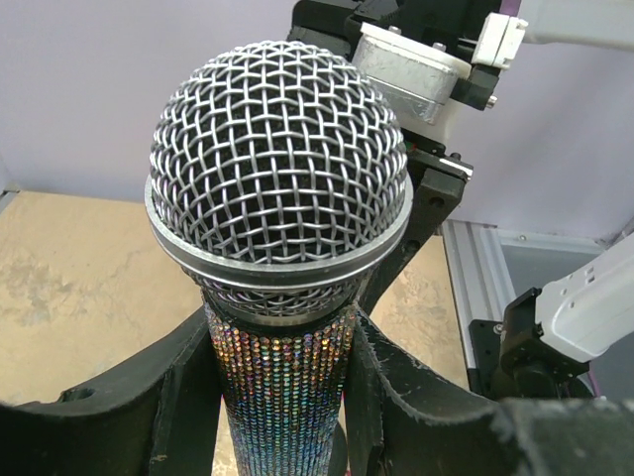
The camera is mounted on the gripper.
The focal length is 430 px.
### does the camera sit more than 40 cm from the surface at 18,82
yes

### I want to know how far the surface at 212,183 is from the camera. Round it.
7 cm

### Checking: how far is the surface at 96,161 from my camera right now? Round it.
68 cm

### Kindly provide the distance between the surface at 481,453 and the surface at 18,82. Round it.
75 cm

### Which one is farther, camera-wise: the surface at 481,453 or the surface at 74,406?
the surface at 74,406

